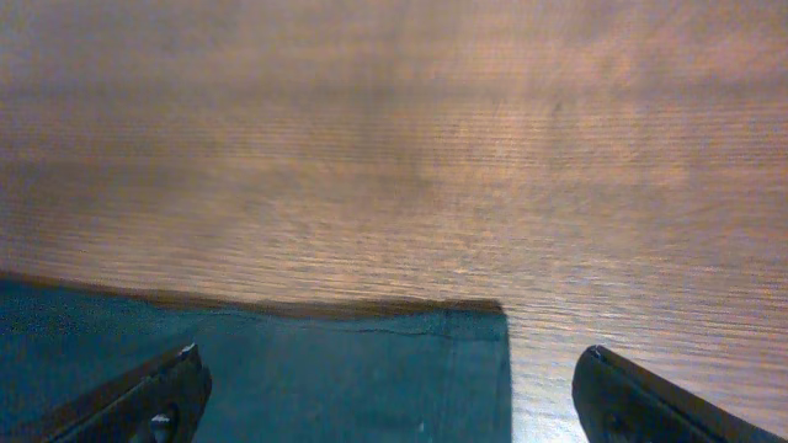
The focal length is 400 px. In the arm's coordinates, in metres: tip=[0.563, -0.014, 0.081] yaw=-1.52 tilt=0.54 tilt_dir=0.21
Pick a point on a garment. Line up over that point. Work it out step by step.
Garment: at (398, 377)
Where the gripper would land: (408, 317)
Gap right in the picture ≈ -0.004 m
Gap up in the picture ≈ -0.027 m
Picture right, in the arm's axes = (cos(yaw), sin(yaw)) = (cos(-1.52), sin(-1.52)) = (0.051, -0.999)
Picture up, in the arm's axes = (-sin(yaw), cos(yaw)) = (0.999, 0.051)
Move = gap right × picture right + gap up × picture up = -0.004 × (0.051, -0.999) + (-0.027) × (0.999, 0.051) = (-0.027, 0.003) m
New position = tip + move = (0.563, -0.014) + (-0.027, 0.003) = (0.536, -0.011) m
Length of the move = √((-0.027)² + 0.003²) = 0.027 m
Lined up before the move (within 0.02 m)? 0.027 ≥ 0.02, so no
